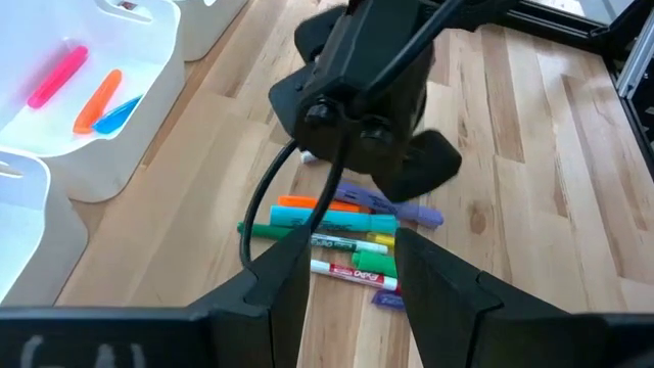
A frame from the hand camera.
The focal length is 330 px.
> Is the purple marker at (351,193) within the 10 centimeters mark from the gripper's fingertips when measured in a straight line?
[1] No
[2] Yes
1
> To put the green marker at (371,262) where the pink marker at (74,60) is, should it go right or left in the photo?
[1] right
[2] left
2
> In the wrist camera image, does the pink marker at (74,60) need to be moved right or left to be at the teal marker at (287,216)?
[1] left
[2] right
2
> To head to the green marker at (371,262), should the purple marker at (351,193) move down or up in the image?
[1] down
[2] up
1
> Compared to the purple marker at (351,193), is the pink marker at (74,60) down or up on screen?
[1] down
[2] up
2
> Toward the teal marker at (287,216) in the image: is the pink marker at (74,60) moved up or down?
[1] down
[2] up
1
